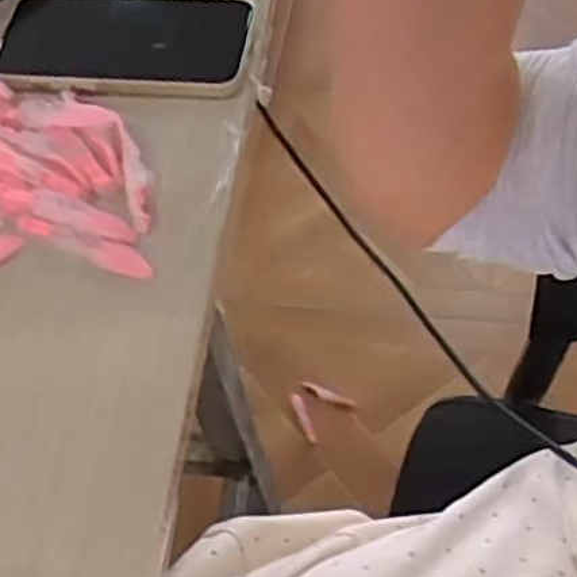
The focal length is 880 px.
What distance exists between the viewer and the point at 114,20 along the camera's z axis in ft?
1.79

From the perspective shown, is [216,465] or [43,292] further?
[216,465]

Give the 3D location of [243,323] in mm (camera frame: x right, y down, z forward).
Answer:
(-63, 50, 1244)

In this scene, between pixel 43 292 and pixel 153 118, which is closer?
pixel 43 292

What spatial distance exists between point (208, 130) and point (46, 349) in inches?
5.80

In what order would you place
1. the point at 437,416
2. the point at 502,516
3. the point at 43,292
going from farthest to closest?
the point at 437,416
the point at 502,516
the point at 43,292

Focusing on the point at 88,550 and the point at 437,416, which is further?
the point at 437,416

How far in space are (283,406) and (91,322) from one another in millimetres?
791

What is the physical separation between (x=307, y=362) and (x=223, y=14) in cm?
74.9

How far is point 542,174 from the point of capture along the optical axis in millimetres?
312

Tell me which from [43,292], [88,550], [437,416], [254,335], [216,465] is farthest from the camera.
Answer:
[254,335]

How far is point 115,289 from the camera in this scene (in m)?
0.43

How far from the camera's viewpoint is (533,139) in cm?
31.5

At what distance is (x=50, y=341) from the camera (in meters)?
0.42

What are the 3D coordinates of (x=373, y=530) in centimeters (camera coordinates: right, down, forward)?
(4.9, 14.0, 50.0)

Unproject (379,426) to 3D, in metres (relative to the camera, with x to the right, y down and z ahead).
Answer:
(0.124, 0.188, 1.185)

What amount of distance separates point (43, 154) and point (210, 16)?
0.459 ft

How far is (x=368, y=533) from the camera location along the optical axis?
495mm

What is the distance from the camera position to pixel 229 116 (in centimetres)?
47.8

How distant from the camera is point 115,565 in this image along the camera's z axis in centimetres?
35.7

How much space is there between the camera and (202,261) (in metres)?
0.44

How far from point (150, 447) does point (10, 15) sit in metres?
0.30

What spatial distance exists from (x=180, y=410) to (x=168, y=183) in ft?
0.42
